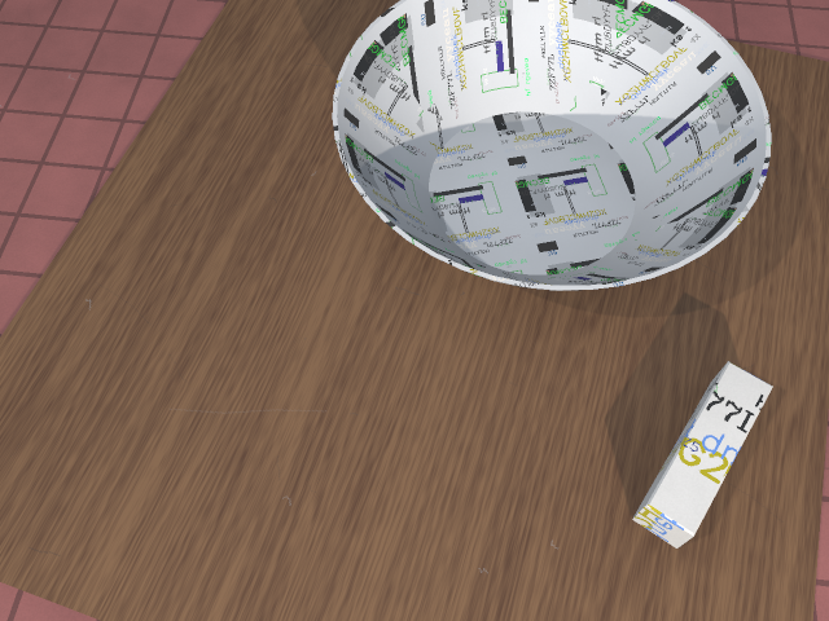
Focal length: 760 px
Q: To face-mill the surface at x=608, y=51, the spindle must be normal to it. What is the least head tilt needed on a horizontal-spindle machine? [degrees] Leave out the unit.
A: 36
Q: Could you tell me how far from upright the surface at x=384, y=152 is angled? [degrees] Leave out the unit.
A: 36
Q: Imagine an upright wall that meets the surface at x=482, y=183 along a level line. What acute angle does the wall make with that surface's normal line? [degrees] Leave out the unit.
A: 0
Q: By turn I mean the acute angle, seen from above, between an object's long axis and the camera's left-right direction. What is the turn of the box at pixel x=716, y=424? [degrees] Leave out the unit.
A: 54
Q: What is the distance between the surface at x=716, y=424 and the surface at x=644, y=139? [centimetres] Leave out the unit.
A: 15
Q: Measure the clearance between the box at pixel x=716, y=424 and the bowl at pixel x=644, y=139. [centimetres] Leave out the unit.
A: 5
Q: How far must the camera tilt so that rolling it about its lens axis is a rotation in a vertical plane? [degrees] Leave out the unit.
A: 61
